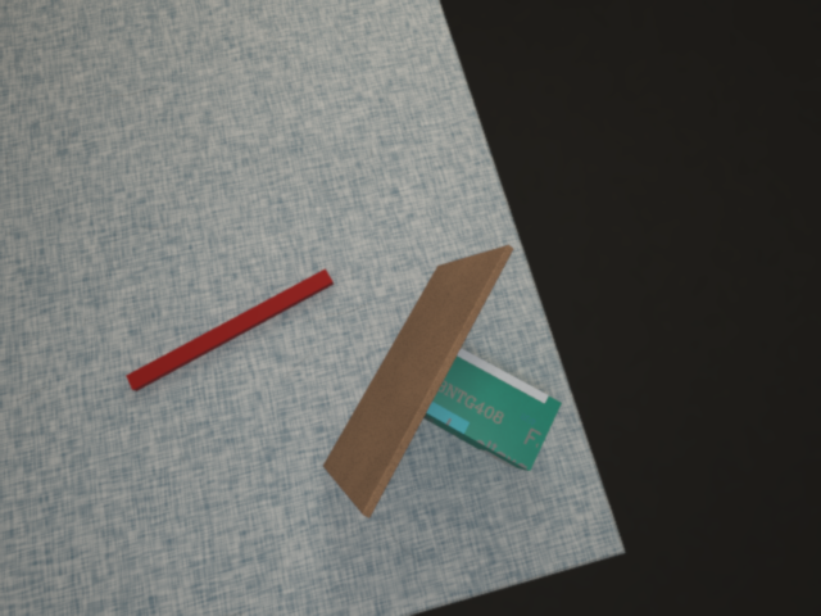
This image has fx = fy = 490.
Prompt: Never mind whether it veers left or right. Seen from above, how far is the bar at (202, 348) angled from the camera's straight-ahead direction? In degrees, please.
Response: 58

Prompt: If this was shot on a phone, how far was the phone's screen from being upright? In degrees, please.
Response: 75

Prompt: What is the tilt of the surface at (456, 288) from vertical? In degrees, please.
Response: 25

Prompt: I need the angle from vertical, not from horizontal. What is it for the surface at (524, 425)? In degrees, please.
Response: 90

